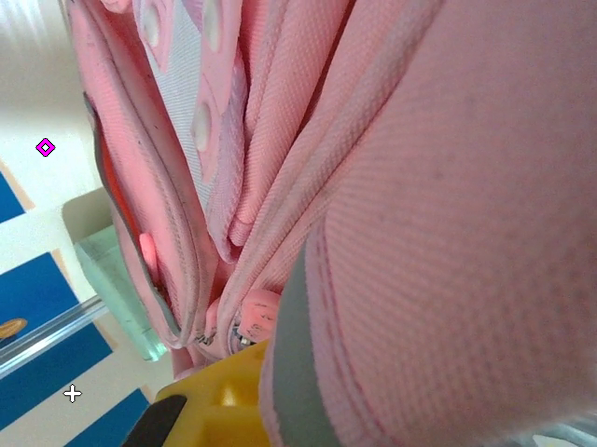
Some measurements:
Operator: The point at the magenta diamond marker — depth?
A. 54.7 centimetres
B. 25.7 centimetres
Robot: A.
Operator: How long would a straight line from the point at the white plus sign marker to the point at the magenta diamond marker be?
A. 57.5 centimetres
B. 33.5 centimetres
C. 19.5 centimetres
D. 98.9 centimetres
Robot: A.
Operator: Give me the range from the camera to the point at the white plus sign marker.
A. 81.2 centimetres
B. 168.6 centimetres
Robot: A.
